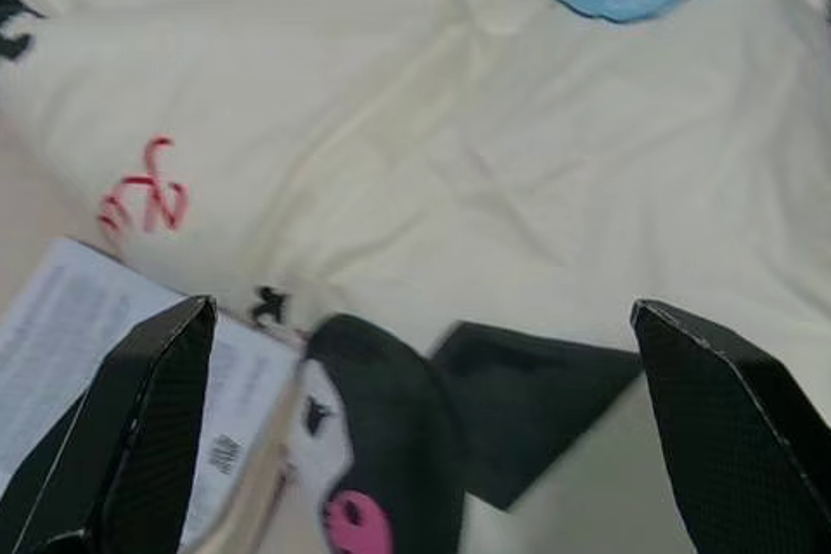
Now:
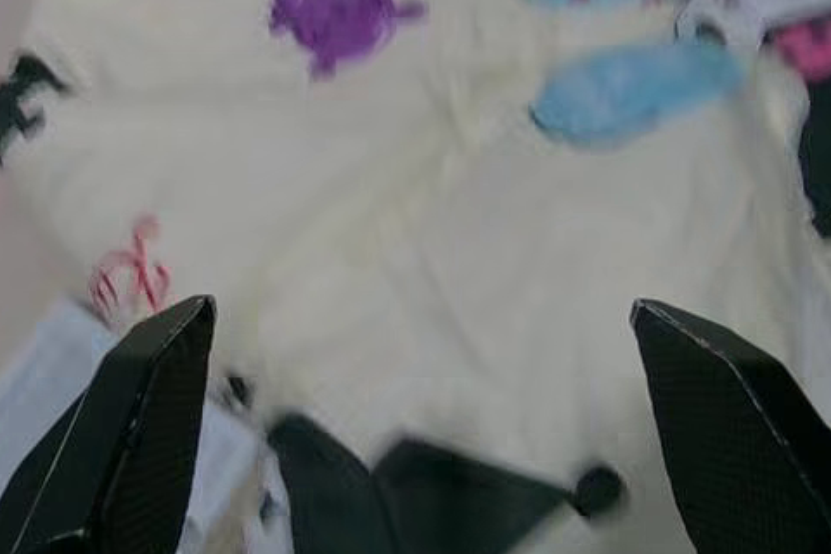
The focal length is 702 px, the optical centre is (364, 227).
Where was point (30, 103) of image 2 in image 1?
[13, 31]
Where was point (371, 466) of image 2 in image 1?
[429, 357]
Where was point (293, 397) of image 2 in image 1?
[335, 299]
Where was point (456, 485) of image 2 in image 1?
[523, 365]
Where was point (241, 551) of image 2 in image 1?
[285, 463]
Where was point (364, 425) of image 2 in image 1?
[417, 317]
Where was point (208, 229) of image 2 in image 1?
[226, 140]
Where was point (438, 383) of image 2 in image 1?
[494, 268]
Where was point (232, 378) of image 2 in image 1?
[263, 289]
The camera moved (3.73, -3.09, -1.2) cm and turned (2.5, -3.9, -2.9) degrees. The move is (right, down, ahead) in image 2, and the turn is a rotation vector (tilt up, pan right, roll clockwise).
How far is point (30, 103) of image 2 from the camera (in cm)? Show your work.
In image 1: (13, 31)
Lens distortion: small
With the camera's turn undone = (13, 31) rotated by (-2.5, 3.9, 2.9) degrees = (83, 53)
Shift in x = 83 - 30 = 53 px
Pixels from centre = 83 - 364 = -281 px
Depth = (focal length * move right - pixels from centre * move ahead) / shift = (702 * 3.73 - (-281) * (-1.2)) / 53 = (2618.46 - 337.2) / 53 = 2281.26 / 53 = 43.0 cm
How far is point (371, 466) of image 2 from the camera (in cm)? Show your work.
In image 1: (429, 357)
Lens distortion: small
With the camera's turn undone = (429, 357) rotated by (-2.5, 3.9, 2.9) degrees = (471, 395)
Shift in x = 471 - 371 = 100 px
Pixels from centre = 471 - 364 = 107 px
Depth = (focal length * move right - pixels from centre * move ahead) / shift = (702 * 3.73 - 107 * (-1.2)) / 100 = (2618.46 - (-128.4)) / 100 = 2746.86 / 100 = 27.5 cm
